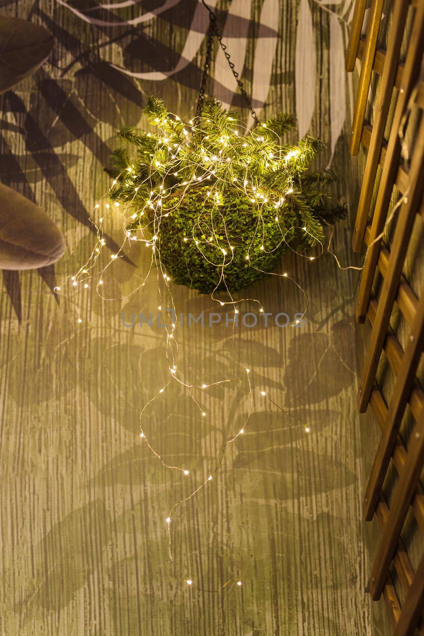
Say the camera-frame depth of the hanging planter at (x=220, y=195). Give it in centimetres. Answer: I'd estimate 110.6 cm.
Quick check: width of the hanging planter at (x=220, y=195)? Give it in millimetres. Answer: Just about 433 mm.
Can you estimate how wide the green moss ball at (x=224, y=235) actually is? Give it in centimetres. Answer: Maybe 24.2 cm.
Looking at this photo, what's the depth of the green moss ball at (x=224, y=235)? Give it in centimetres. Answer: It's about 111.0 cm away.
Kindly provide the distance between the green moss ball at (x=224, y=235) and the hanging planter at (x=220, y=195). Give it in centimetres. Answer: That's roughly 6.9 cm.
